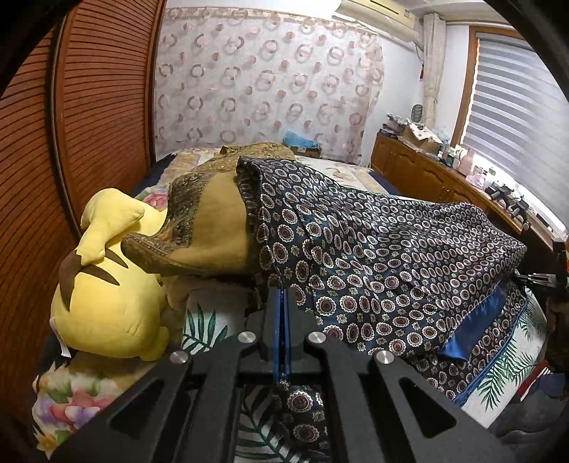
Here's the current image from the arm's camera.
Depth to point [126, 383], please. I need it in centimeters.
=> Looks like 24.1 centimeters.
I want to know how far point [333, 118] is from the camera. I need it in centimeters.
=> I'd say 188.1 centimeters.
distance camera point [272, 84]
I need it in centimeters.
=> It's 162.6 centimeters away.
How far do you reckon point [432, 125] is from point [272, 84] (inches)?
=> About 64.3 inches.
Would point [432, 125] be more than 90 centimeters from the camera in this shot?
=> Yes.
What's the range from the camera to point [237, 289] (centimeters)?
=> 19.4 centimeters, roughly.
